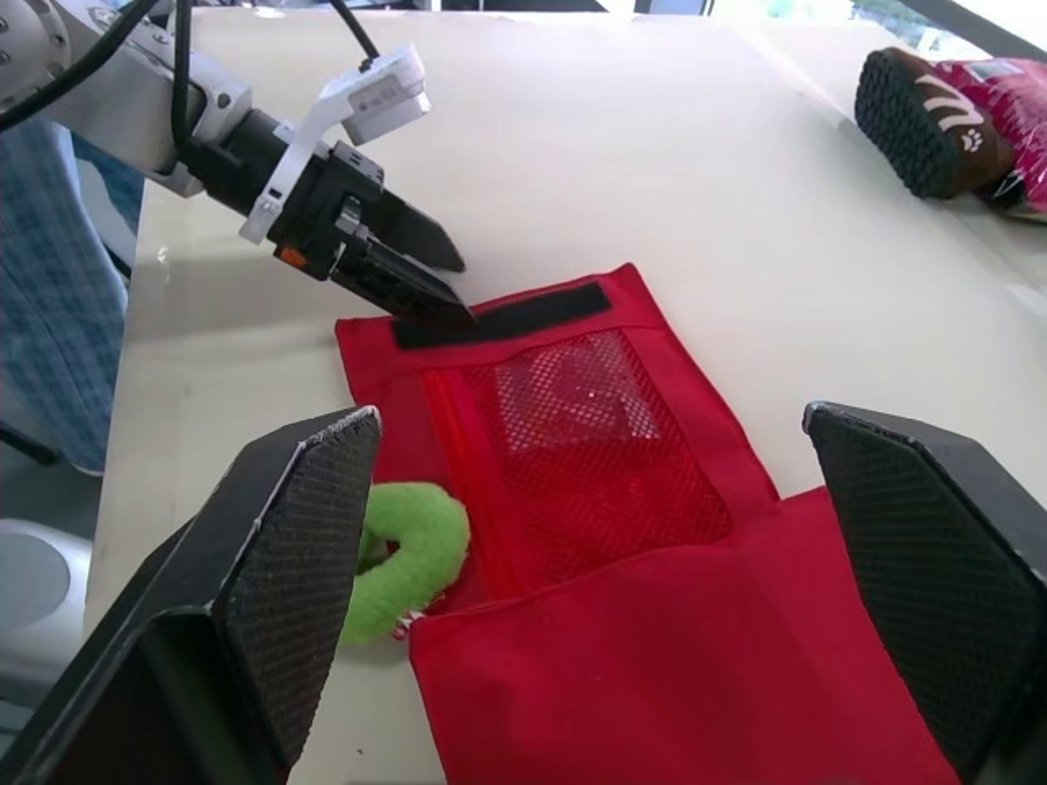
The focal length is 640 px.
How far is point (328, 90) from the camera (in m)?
0.289
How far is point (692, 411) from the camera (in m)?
0.315
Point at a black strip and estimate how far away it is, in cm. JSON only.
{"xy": [553, 309], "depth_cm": 36.2}
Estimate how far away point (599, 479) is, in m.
0.288
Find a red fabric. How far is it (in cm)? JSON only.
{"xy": [651, 620], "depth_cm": 24.0}
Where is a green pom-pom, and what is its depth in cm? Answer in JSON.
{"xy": [413, 514], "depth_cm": 25.9}
